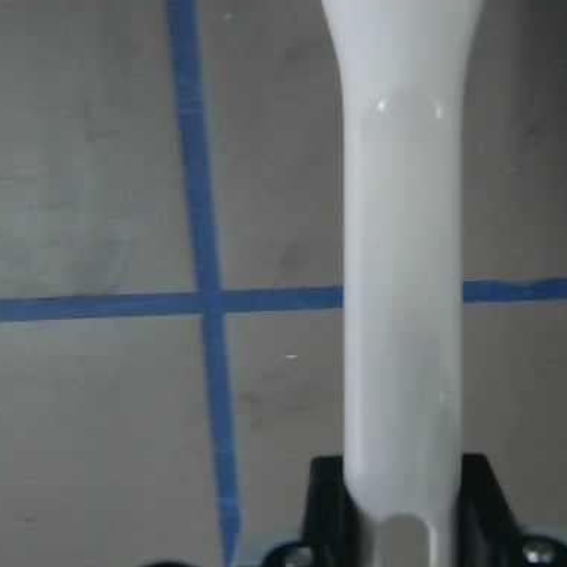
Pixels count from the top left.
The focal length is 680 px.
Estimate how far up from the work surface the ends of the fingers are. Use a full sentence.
To bring its tips level with the work surface, the hand must descend 12.3 cm.
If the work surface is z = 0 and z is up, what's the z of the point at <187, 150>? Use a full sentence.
Measured up from the work surface, the point at <187, 150> is at 0.0 cm.
